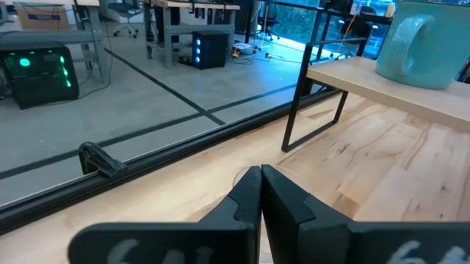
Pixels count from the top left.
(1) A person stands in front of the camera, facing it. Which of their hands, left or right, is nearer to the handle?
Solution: left
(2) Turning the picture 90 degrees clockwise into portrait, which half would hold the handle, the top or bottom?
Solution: bottom
